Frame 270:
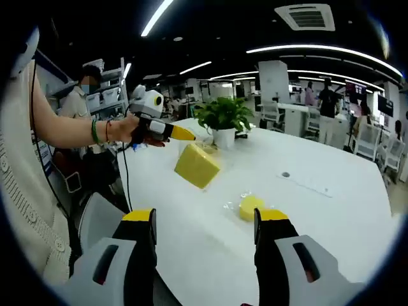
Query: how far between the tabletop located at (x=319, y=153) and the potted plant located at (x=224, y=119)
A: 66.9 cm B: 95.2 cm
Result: A
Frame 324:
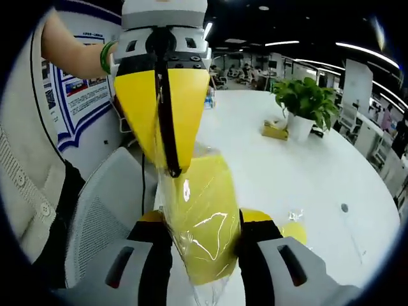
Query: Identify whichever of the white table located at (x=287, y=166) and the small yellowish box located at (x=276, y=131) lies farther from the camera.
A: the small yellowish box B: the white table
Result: A
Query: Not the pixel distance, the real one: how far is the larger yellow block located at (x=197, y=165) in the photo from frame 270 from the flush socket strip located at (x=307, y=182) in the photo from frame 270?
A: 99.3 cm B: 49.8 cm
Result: B
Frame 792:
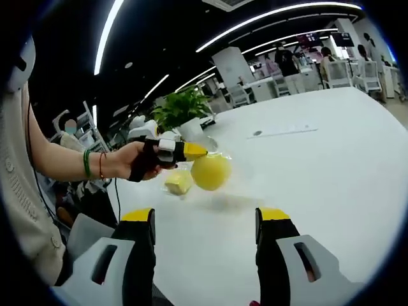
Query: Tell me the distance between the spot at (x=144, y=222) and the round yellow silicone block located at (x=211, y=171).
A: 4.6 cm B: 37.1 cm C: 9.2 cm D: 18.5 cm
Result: D
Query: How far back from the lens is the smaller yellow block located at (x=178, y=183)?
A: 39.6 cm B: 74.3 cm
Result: A
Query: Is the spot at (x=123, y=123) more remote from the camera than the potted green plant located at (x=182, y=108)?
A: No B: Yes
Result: B
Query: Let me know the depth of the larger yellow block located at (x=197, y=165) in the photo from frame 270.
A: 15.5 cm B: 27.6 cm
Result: B
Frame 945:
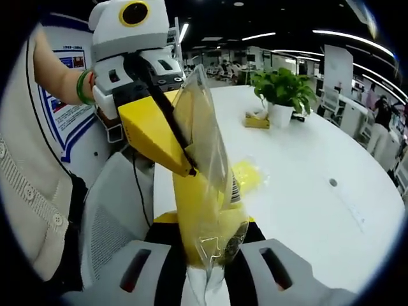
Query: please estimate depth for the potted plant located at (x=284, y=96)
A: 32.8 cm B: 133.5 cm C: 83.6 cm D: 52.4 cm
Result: D
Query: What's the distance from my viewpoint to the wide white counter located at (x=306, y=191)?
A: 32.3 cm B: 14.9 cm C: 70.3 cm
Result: A
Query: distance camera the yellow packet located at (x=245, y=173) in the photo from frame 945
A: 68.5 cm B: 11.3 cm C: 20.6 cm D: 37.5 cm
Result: D
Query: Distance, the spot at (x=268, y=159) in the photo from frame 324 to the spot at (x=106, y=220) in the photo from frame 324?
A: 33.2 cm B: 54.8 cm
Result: B
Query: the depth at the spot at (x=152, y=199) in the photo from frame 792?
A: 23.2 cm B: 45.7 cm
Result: B
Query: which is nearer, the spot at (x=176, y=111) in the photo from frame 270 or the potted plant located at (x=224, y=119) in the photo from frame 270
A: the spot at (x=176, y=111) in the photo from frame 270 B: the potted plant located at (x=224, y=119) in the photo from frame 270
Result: B
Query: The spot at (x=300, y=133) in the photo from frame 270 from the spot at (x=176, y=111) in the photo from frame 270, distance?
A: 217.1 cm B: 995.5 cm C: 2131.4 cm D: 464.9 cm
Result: D
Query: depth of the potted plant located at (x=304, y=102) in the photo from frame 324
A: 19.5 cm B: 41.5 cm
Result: B
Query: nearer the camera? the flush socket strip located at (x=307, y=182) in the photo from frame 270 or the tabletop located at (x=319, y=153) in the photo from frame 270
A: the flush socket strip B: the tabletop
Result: A
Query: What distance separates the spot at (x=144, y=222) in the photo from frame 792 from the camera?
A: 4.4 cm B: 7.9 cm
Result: B
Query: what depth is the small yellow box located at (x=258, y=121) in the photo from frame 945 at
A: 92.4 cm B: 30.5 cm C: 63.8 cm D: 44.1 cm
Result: C
